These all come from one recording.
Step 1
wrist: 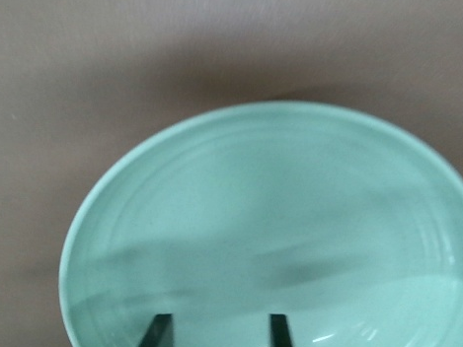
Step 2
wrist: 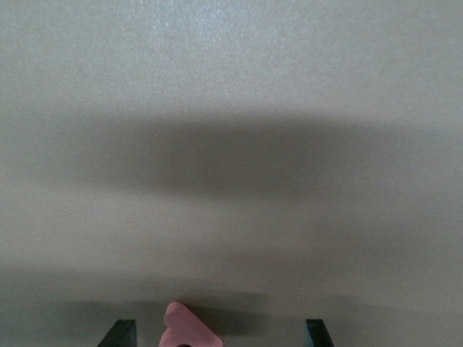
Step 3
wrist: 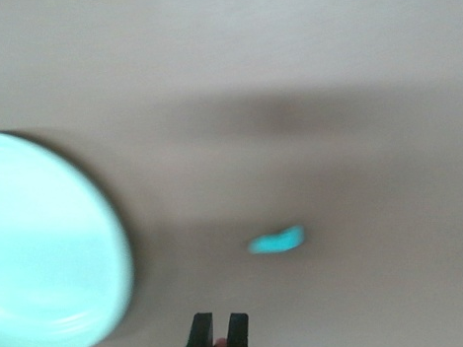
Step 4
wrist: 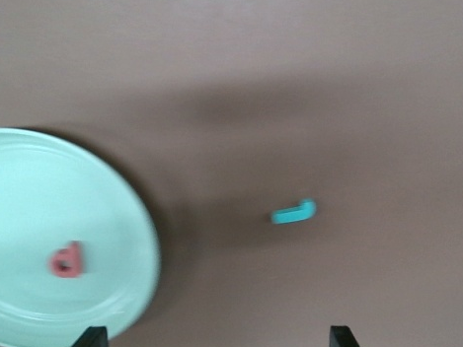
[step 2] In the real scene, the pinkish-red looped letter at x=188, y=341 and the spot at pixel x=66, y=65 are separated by 12.4 cm, point to point.
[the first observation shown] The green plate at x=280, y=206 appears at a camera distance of 17.4 cm.
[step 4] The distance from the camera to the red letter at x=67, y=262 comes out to 32.5 cm.
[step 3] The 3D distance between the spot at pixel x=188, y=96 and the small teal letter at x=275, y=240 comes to 12.3 cm.
